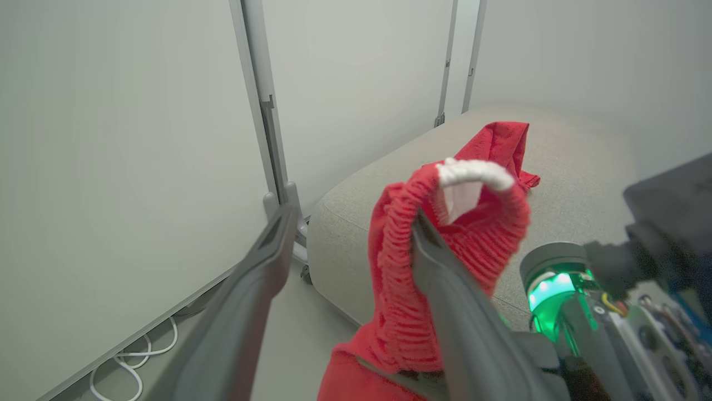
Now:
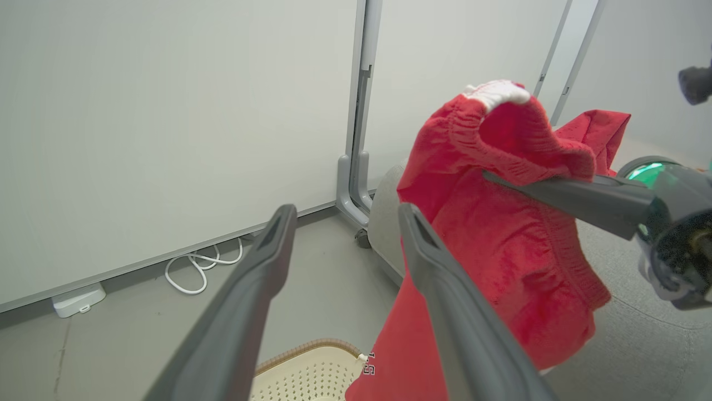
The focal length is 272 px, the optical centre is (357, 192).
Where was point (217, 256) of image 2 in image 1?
[148, 347]
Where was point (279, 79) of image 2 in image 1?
[163, 139]
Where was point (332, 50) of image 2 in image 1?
[220, 90]
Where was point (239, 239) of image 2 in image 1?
[172, 319]
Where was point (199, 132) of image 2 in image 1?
[77, 227]
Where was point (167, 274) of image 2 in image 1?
[92, 387]
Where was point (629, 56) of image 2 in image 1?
[518, 33]
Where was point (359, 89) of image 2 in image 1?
[264, 121]
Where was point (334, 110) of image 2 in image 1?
[241, 152]
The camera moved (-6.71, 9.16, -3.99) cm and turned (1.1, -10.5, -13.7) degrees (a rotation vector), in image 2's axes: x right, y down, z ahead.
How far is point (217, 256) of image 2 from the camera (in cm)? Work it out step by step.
Match in image 1: (148, 347)
Lens distortion: too large to triangulate
Depth by eye ≈ 75.4 cm
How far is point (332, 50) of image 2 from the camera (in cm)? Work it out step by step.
Match in image 1: (220, 90)
Lens distortion: small
Without the rotation = (220, 90) rotated by (-1.1, 10.5, 13.7) degrees = (303, 80)
Disparity in y = 80 − 50 = 30 px
Pixels from centre = 80 − 192 = -112 px
Depth = (focal length × move down − pixels from centre × move ahead) / disparity = (272 × 9.16 − (-112) × (-3.99)) / 30 = (2491.52 − 446.88) / 30 = 2044.64 / 30 = 68.2 cm
